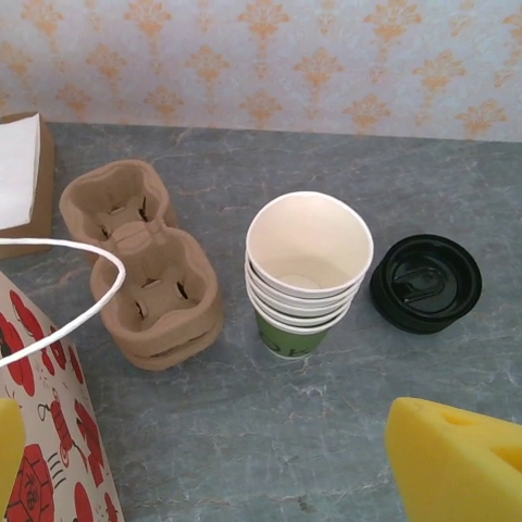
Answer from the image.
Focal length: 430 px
Along the horizontal axis of the image, is the black lid left or right of the brown pulp cup carrier? right
is the black lid less than 4.3 cm across no
